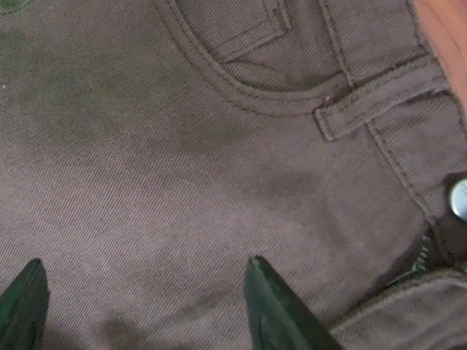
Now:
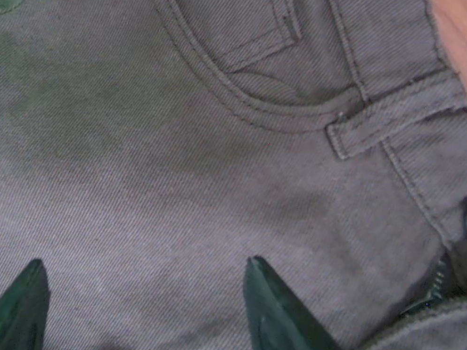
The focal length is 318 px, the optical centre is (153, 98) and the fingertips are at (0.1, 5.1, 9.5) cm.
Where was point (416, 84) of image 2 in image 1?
[398, 69]
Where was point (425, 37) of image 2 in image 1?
[406, 25]
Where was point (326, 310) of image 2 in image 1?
[315, 281]
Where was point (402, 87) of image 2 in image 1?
[385, 73]
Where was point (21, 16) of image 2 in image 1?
[30, 14]
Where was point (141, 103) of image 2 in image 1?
[141, 92]
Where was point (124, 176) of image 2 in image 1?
[125, 159]
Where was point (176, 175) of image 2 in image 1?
[173, 157]
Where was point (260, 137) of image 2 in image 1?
[252, 120]
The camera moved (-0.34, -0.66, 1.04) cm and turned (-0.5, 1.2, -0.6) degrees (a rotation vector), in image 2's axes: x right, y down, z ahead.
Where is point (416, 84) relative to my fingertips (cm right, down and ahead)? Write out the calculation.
Same point in image 1: (398, 69)
Lens distortion: small
With the camera's turn undone = (398, 69) rotated by (0.5, -1.2, 0.6) degrees = (388, 69)
Shift in x = 388 - 416 = -28 px
Pixels from centre = 388 - 153 = 235 px
Depth = (focal length * move right - pixels from centre * move ahead) / shift = (318 * (-0.34) - 235 * 1.04) / (-28) = (-108.12 - 244.4) / (-28) = -352.52 / (-28) = 12.6 cm
Right of the camera = (x - centre x) * depth / focal length = (416 - 153) * 12.6 / 318 = 10.4 cm
Down from the camera = (y - centre y) * depth / focal length = (84 - 98) * 12.6 / 318 = -0.6 cm
From the fingertips = (right, down, depth) - fingertips = (10.4, -0.6, 12.6) - (0.1, 5.1, 9.5) = (10.3, -5.7, 3.1) cm
Between the fingers? no
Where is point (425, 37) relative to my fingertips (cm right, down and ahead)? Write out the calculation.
Same point in image 1: (406, 25)
Lens distortion: small
With the camera's turn undone = (406, 25) rotated by (0.5, -1.2, 0.6) degrees = (397, 26)
Shift in x = 397 - 425 = -28 px
Pixels from centre = 397 - 153 = 244 px
Depth = (focal length * move right - pixels from centre * move ahead) / shift = (318 * (-0.34) - 244 * 1.04) / (-28) = (-108.12 - 253.76) / (-28) = -361.88 / (-28) = 12.9 cm
Right of the camera: about 11.1 cm
Down from the camera: about -2.3 cm
From the fingertips = (right, down, depth) - fingertips = (11.1, -2.3, 12.9) - (0.1, 5.1, 9.5) = (11.0, -7.4, 3.4) cm
Between the fingers? no
